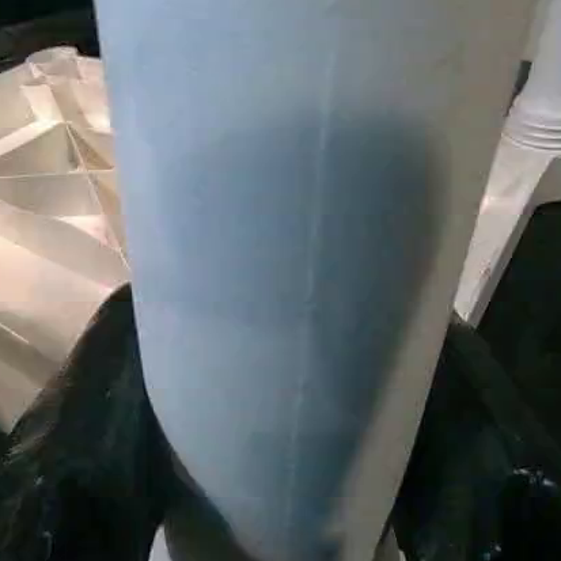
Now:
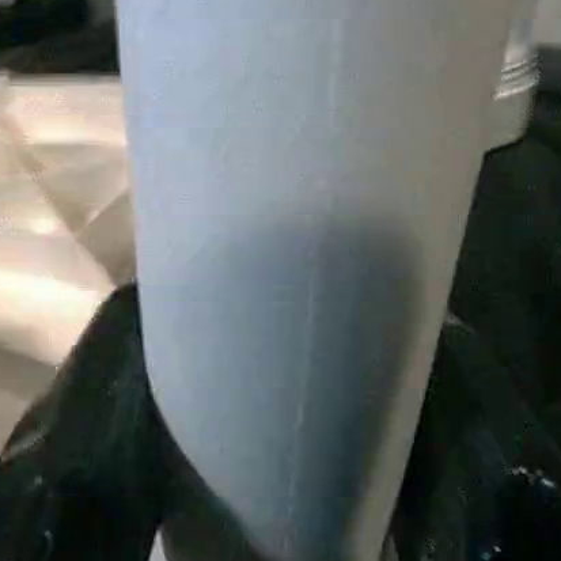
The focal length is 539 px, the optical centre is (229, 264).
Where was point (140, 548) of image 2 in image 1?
on the gripper
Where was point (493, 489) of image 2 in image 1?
on the gripper
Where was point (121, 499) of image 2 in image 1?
on the gripper
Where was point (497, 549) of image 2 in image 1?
on the gripper
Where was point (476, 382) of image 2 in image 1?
on the gripper
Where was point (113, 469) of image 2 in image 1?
on the gripper
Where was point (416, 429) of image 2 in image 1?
on the gripper
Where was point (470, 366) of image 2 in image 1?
on the gripper
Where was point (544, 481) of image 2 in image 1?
on the gripper
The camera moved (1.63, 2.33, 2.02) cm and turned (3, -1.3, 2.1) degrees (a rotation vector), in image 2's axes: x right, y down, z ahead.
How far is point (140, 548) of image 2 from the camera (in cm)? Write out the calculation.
Match in image 1: it moves with the camera, so can't triangulate
Estimated depth ≈ 6.8 cm
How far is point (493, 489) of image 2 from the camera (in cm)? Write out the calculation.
Match in image 1: it moves with the camera, so can't triangulate
Estimated depth ≈ 6.0 cm
